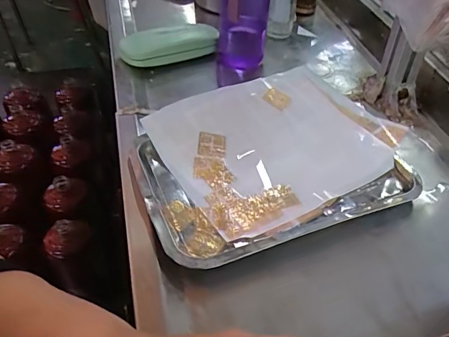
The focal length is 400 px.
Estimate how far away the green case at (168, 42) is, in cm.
62.6
